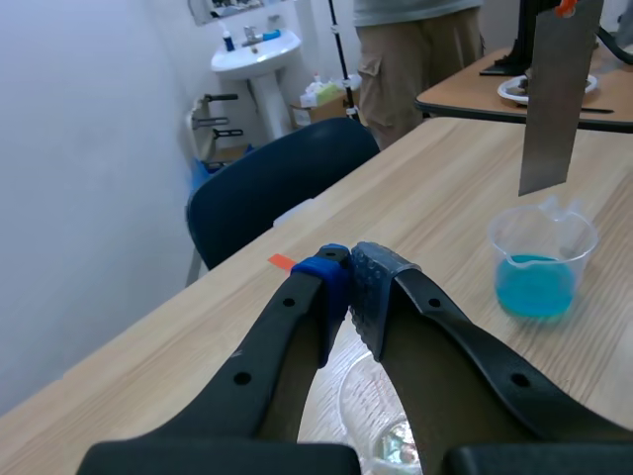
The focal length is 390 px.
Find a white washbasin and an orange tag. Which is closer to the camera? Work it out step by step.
White washbasin: pixel (258, 59), depth ≈ 231.1 cm
Orange tag: pixel (284, 262), depth ≈ 58.3 cm
Compare the depths: 58.3 < 231.1
Closer to the camera: orange tag
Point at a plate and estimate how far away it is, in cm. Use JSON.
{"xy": [512, 83], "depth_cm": 85.2}
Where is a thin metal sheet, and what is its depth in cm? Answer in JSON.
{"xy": [564, 40], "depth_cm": 26.1}
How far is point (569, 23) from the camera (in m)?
0.254
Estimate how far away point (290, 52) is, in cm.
232.4
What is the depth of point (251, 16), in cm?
249.2
